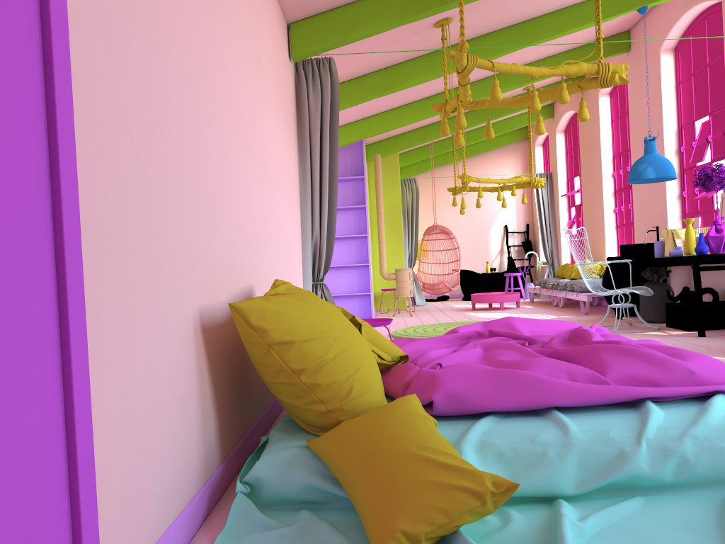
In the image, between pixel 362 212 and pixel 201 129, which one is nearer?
pixel 201 129

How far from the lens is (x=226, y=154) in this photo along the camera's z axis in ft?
9.40

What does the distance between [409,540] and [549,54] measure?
8648 millimetres

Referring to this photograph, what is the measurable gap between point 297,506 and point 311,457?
0.58 feet

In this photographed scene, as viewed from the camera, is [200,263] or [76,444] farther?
[200,263]

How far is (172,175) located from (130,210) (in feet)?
1.31

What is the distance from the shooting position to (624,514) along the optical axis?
205 cm

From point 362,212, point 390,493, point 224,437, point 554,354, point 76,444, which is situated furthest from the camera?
point 362,212

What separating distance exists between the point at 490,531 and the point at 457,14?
218 inches

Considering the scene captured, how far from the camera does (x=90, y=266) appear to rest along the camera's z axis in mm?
1468

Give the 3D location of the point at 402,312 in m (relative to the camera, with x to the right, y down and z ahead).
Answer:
(0.75, 0.63, 11.76)

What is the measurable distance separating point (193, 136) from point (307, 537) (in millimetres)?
1482

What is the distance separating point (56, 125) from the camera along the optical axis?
52.6 inches

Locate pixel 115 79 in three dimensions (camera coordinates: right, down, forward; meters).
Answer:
(-0.66, -0.53, 1.66)

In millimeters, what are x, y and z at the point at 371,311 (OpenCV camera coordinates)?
(146, 529, 10368)

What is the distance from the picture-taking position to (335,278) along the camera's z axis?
10.4m

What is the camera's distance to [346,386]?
7.86ft

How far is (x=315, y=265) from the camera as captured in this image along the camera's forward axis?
5.58m

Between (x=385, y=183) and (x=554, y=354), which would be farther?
(x=385, y=183)

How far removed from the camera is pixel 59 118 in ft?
4.40

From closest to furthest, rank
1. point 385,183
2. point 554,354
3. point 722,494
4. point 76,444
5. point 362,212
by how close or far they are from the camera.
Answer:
point 76,444, point 722,494, point 554,354, point 362,212, point 385,183

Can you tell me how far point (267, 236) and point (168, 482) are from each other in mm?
2123

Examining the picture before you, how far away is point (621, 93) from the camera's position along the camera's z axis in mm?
10143
